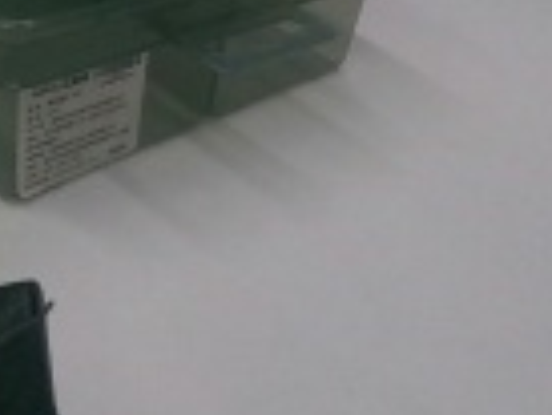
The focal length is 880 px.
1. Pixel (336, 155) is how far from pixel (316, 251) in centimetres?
approximately 4.3 centimetres
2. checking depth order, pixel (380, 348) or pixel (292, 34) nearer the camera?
pixel (380, 348)
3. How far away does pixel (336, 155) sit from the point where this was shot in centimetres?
approximately 24.8 centimetres
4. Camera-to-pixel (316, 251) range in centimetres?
approximately 21.4 centimetres
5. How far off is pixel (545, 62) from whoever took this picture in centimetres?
approximately 32.3 centimetres
